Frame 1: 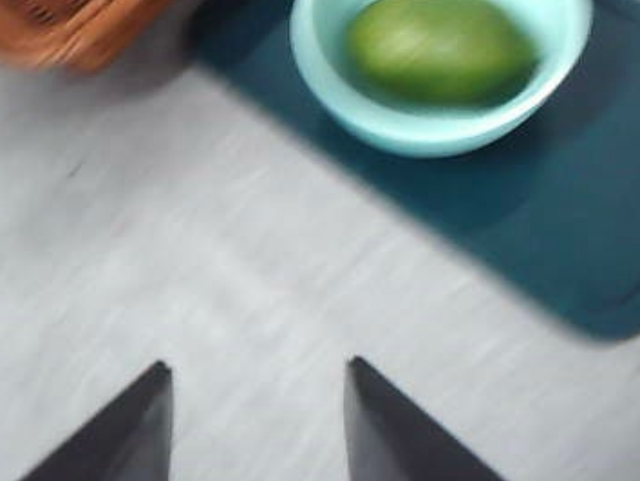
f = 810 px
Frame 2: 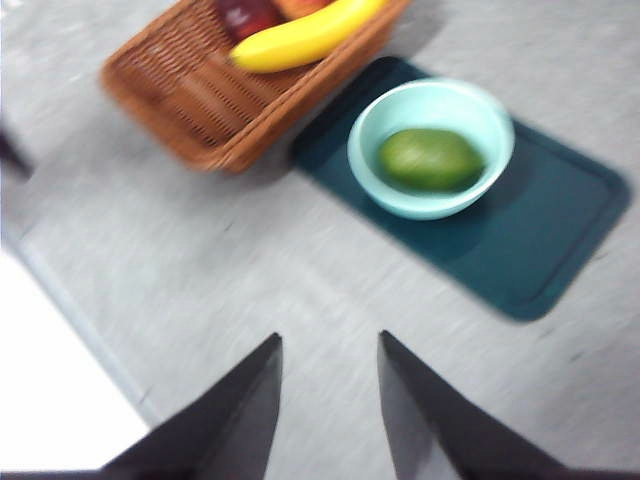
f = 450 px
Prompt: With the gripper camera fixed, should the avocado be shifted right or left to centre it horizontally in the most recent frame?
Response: left

